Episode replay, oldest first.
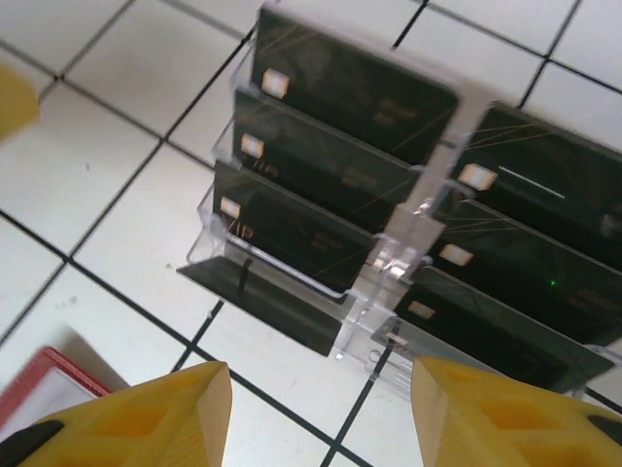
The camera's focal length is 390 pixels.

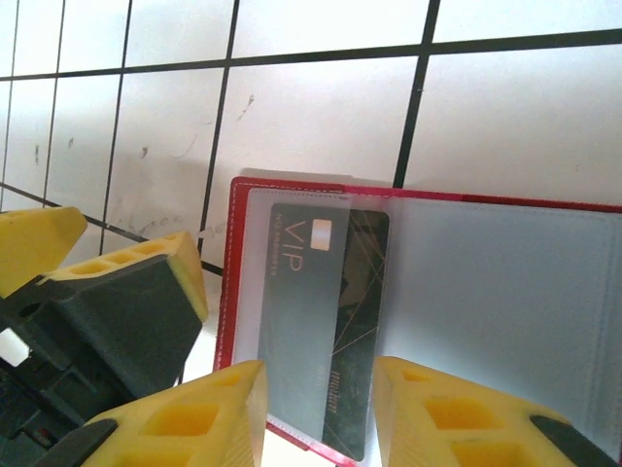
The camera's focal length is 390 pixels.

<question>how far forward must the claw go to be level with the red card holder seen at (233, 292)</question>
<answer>77 mm</answer>
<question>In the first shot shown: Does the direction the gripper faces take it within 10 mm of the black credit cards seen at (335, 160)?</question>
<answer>No</answer>
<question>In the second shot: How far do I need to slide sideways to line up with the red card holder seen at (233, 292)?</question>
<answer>37 mm to the left</answer>
